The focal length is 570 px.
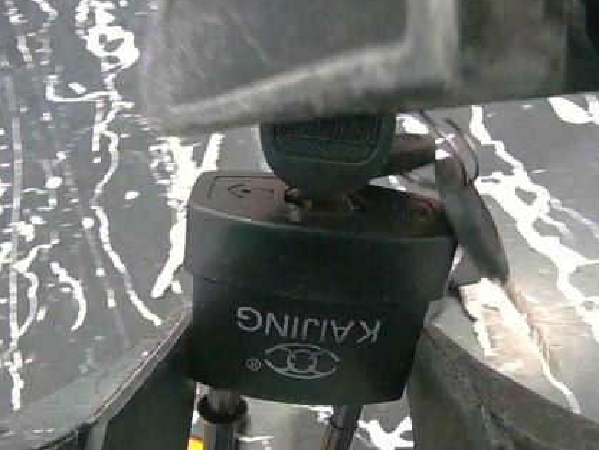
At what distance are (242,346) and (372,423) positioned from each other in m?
0.127

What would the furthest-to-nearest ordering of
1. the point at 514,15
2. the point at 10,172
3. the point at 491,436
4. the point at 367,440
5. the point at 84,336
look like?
the point at 10,172 > the point at 84,336 > the point at 367,440 > the point at 491,436 > the point at 514,15

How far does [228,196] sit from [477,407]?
67 millimetres

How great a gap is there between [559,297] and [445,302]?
0.049 metres

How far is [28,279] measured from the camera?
0.951ft

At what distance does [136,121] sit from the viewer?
0.323 metres

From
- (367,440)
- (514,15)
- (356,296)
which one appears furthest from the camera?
(367,440)

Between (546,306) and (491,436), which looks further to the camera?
(546,306)

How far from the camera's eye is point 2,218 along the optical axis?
1.015 feet

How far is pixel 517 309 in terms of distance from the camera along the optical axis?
0.784 feet

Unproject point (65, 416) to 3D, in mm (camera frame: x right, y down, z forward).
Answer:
(-34, 28, 81)

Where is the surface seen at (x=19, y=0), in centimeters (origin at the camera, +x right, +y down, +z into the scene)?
(-18.8, -15.0, 38.7)

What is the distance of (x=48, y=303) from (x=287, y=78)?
25.1 cm

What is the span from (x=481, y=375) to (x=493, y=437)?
0.085 feet

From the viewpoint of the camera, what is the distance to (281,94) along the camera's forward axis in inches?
2.77

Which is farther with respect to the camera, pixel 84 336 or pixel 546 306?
pixel 84 336

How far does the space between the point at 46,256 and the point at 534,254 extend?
0.241 meters

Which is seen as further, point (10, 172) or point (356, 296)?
point (10, 172)

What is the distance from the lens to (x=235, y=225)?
4.58 inches

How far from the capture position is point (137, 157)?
31.2 centimetres

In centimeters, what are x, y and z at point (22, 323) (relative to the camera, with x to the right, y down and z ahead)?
(-13.8, 4.9, 27.9)

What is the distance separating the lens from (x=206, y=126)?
0.086 metres

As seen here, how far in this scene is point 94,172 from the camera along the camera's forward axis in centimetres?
31.2
